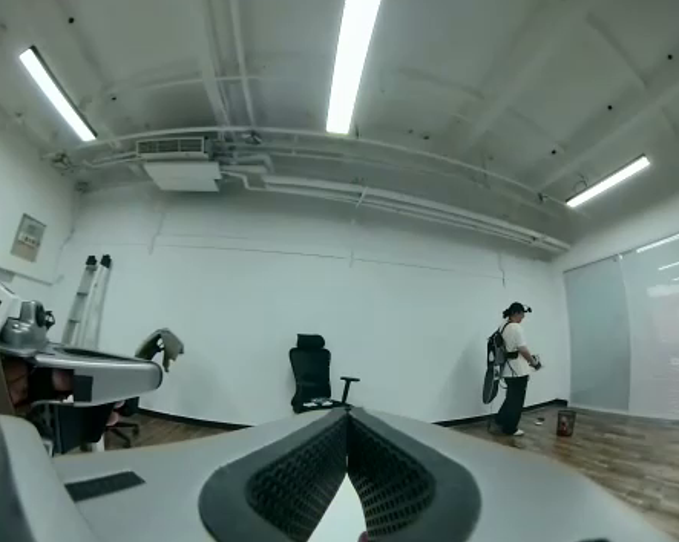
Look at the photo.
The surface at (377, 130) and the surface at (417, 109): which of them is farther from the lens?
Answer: The surface at (377, 130)
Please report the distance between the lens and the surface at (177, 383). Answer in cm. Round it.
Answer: 212 cm
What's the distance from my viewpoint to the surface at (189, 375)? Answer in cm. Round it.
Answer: 217 cm
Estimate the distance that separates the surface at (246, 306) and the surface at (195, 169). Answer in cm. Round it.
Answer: 163 cm
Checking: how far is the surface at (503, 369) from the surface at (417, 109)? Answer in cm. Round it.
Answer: 318 cm
